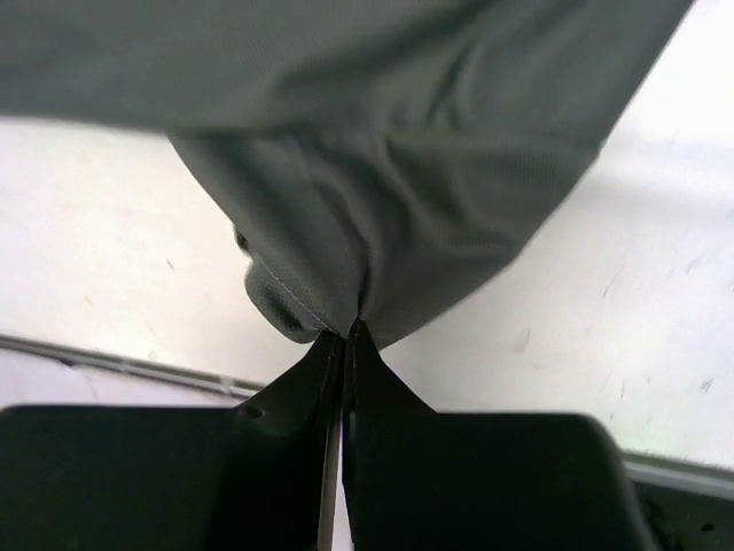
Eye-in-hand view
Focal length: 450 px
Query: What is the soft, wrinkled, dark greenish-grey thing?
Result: A piece of cloth
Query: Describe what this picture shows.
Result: A black two-fingered gripper pinches a bunched-up dark grey-green fabric above a scuffed white surface.
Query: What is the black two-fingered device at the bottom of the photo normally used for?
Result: Gripping and picking up objects
Query: Which is at less depth: the surface at (78, 370) or the surface at (155, 59)?
Result: The surface at (155, 59)
Query: Please report the distance between the lens and the cloth near (379, 230).
Result: 198 mm
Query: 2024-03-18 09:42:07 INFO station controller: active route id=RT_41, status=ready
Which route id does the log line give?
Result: RT_41
